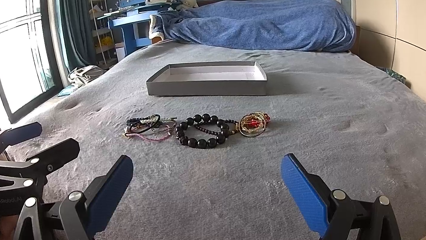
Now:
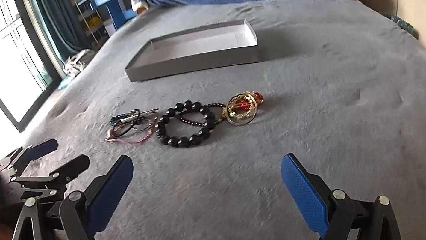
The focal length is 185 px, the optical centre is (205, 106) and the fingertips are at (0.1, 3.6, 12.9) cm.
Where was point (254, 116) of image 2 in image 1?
[263, 131]
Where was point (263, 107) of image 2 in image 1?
[269, 126]
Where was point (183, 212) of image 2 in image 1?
[200, 197]
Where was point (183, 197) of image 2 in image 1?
[200, 185]
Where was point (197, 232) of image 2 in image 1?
[213, 214]
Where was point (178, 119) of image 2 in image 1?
[195, 128]
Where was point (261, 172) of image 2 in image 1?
[270, 170]
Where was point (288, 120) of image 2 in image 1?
[290, 136]
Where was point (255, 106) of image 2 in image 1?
[264, 124]
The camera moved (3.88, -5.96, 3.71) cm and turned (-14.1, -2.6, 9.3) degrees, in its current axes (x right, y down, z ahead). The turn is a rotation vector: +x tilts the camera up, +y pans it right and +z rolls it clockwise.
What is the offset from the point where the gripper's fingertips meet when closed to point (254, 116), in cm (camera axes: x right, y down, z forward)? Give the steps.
Same point in image 1: (263, 131)
Lens distortion: small
With the camera's turn undone = (263, 131) rotated by (14.1, 2.6, -9.3) degrees = (272, 75)
Disparity in y = 75 - 116 = -41 px
Pixels from centre = 75 - 106 = -31 px
Depth = (focal length * move down - pixels from centre * move ahead) / disparity = (185 * (-5.96) - (-31) * 3.71) / (-41) = (-1102.6 - (-115.01)) / (-41) = -987.59 / (-41) = 24.1 cm
Right of the camera ~ 6.6 cm
Down from the camera ~ 1.4 cm
Offset = (right, down, depth) - fingertips = (6.6, 1.4, 24.1) - (0.1, 3.6, 12.9) = (6.5, -2.2, 11.2) cm
Between the fingers? no
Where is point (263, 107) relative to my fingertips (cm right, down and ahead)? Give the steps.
Same point in image 1: (269, 126)
Lens distortion: small
With the camera's turn undone = (269, 126) rotated by (14.1, 2.6, -9.3) degrees = (278, 69)
Disparity in y = 69 - 107 = -38 px
Pixels from centre = 69 - 106 = -37 px
Depth = (focal length * move down - pixels from centre * move ahead) / disparity = (185 * (-5.96) - (-37) * 3.71) / (-38) = (-1102.6 - (-137.27)) / (-38) = -965.33 / (-38) = 25.4 cm
Right of the camera ~ 8.3 cm
Down from the camera ~ 0.1 cm
Offset = (right, down, depth) - fingertips = (8.3, 0.1, 25.4) - (0.1, 3.6, 12.9) = (8.2, -3.5, 12.5) cm
Between the fingers? no
